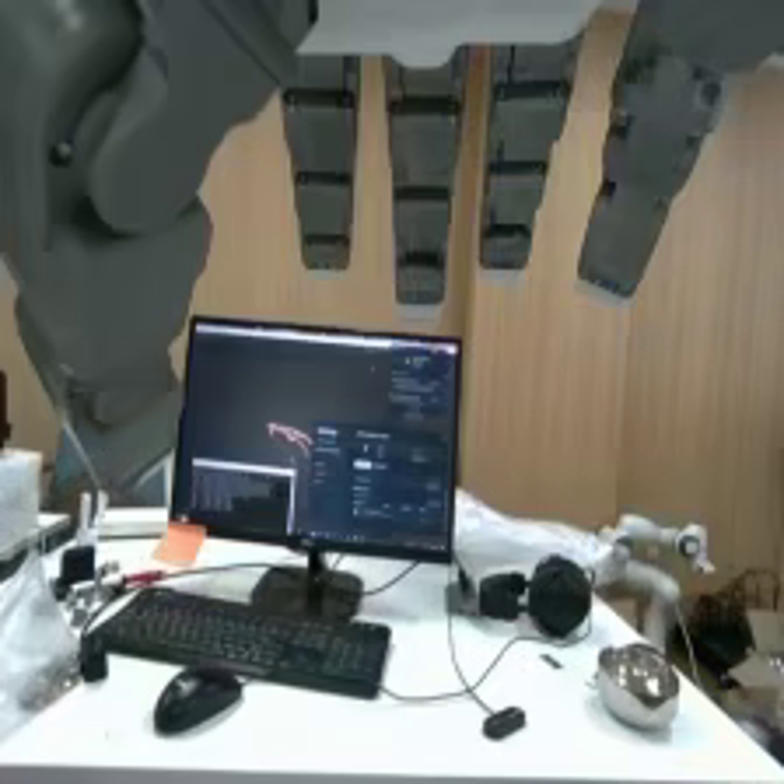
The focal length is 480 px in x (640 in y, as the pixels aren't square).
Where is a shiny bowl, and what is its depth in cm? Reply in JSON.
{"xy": [635, 684], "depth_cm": 63.0}
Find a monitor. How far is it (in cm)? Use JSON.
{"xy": [313, 439], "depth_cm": 93.3}
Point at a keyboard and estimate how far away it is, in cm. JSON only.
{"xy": [162, 624], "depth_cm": 73.2}
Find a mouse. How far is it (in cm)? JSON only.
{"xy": [197, 694], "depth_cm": 58.2}
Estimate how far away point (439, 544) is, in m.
0.905
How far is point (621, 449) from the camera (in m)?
2.499
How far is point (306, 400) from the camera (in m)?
0.942
